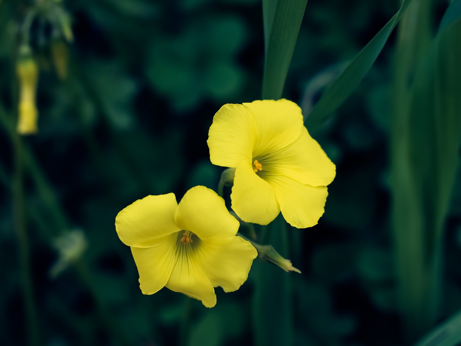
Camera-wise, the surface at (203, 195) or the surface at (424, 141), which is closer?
surface at (203, 195)
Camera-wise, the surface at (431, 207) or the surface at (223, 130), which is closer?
surface at (223, 130)
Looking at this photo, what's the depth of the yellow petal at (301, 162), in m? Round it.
0.15
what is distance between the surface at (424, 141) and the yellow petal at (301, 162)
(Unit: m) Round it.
0.06
